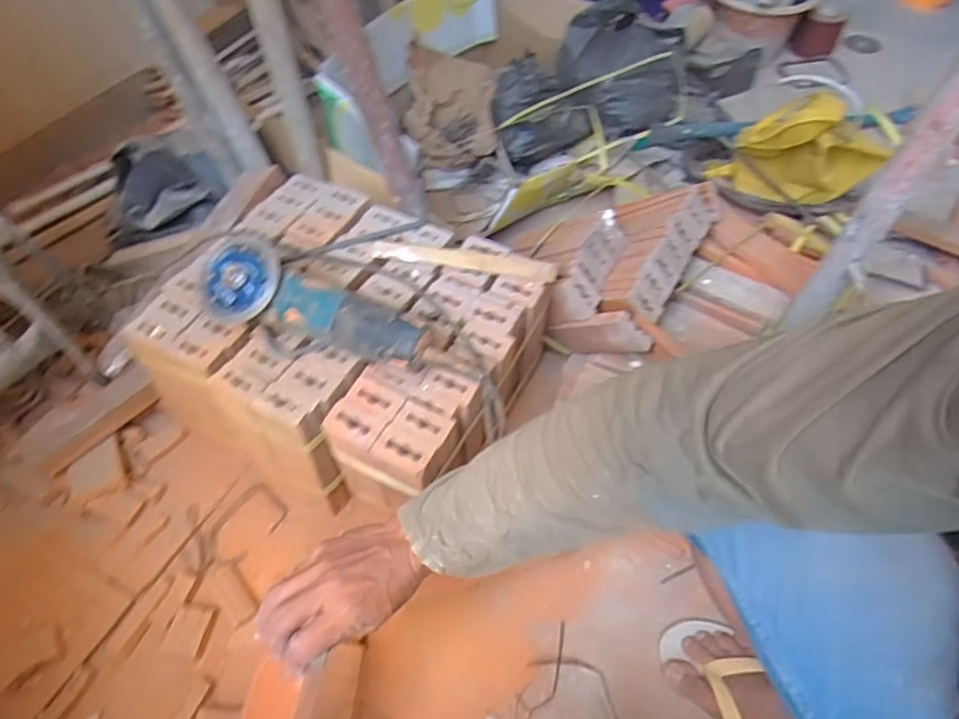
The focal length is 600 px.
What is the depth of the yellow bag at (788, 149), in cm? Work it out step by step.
Edge pixels: (707, 177), (843, 99)
Physical size: about 26.4 cm
Size in the image = sqrt((843 - 707)^2 + (177 - 99)^2) = 157 px
Depth = focal length * physical size / size in the image = 600 * 26.4 / 157 = 100.9 cm
